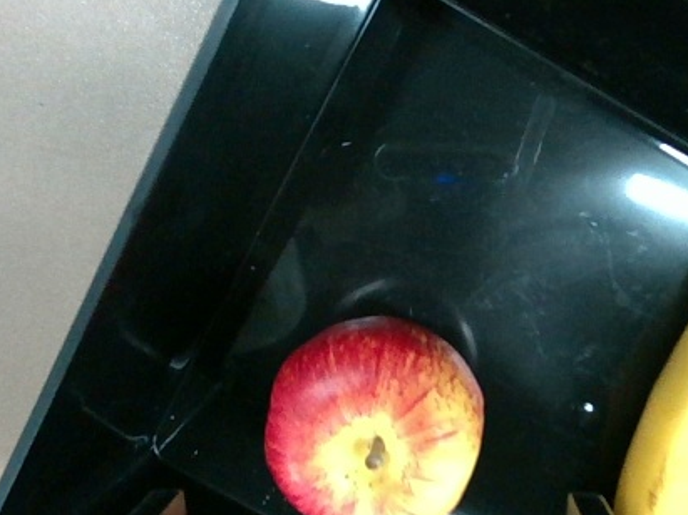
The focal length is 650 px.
Prompt: From the camera, how far is the point at (112, 61)? Measure in mm.
Response: 265

Prompt: The point at (469, 34) vs the point at (42, 256): is the first one farther from the camera?
Response: Nope

Prompt: What is the distance between the camera and the point at (149, 358)? Measure in mm.
Response: 233

Prompt: what is distance of the point at (295, 450) to the camera
Measure in mm.
Response: 203

Prompt: I want to know how far the point at (153, 265) is from the camera. Measure in mm.
Response: 188

Prompt: Can you tell how far the point at (417, 388) is from the camera? Measure in mm.
Response: 195

